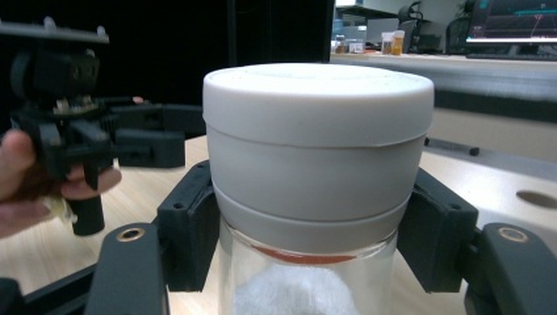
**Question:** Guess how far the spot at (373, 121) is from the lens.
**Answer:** 0.061 metres

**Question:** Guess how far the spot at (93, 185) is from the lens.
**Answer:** 0.211 metres

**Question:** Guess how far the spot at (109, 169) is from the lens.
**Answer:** 0.251 metres

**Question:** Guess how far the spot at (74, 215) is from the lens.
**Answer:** 0.252 metres

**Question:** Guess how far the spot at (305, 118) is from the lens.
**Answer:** 0.060 metres

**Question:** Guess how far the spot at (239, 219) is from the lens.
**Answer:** 0.077 metres

